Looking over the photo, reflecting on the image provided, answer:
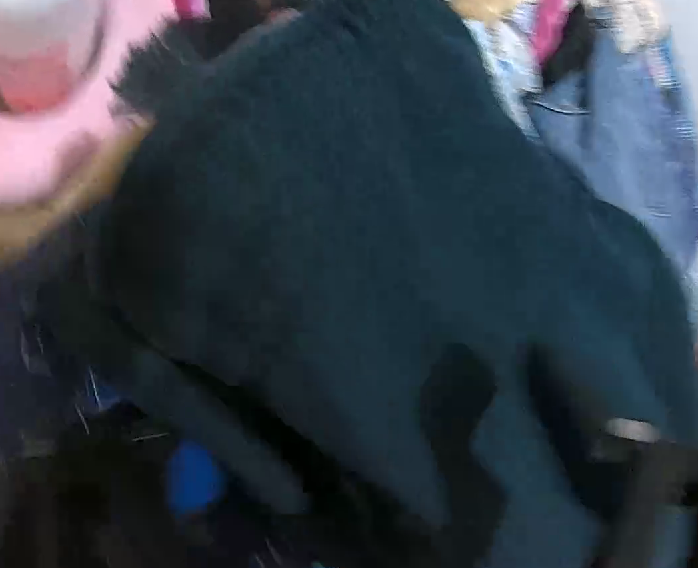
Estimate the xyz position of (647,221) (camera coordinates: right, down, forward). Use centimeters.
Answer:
(26.3, -4.9, 29.1)

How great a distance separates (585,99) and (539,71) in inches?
1.86

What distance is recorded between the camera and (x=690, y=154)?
22.92 inches

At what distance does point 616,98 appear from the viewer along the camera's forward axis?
31.3 cm

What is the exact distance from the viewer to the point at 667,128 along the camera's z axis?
0.540 metres

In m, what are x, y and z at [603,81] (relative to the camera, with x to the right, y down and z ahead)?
(0.237, -0.186, 0.295)

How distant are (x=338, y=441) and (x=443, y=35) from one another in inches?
5.79

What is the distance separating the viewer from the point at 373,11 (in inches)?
4.39

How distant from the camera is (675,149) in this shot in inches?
21.92

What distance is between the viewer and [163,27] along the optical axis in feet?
0.597

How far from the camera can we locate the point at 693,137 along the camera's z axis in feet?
1.969

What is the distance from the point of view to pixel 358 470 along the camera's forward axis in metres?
0.084

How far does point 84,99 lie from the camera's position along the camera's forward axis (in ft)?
0.561

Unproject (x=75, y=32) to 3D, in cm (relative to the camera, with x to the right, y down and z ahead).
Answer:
(-13.7, -11.3, 13.6)

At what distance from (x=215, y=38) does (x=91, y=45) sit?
0.073 metres
